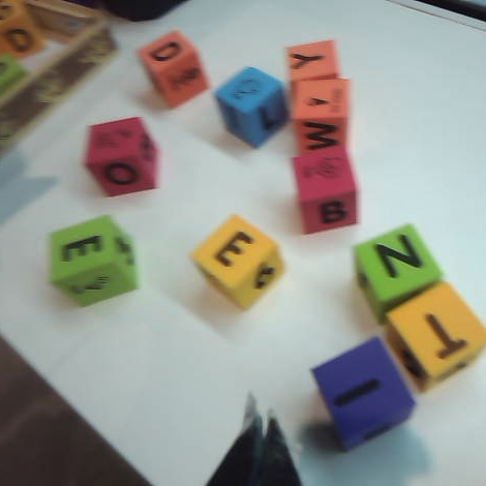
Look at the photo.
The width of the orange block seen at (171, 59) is 5.5 cm.
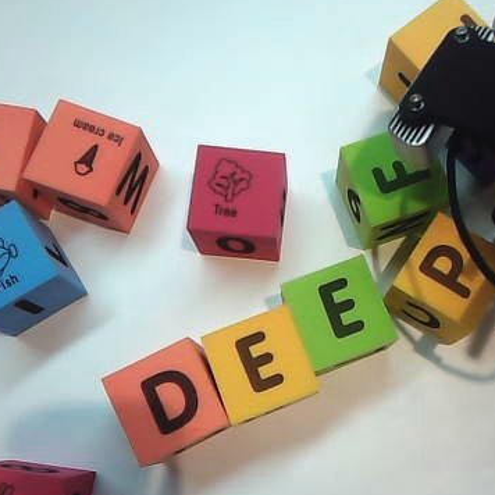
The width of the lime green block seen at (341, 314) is 4.8 cm.
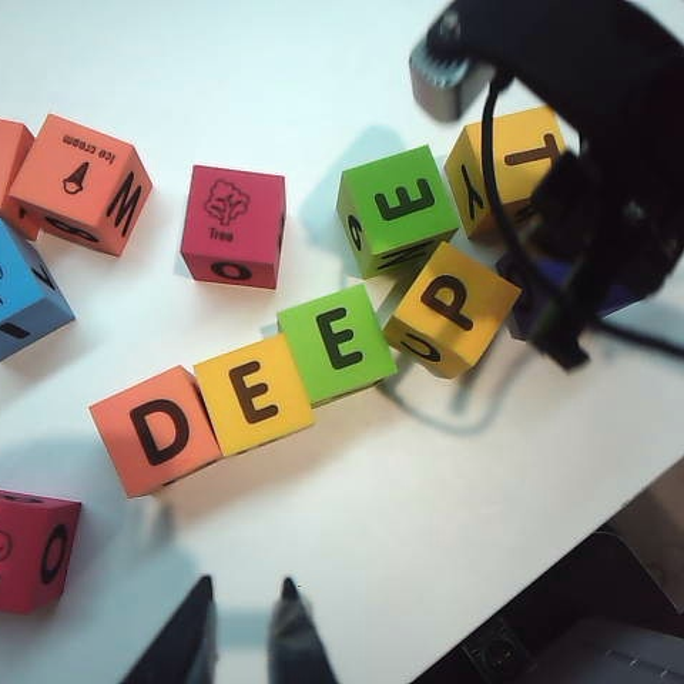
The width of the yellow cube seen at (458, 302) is 4.9 cm.
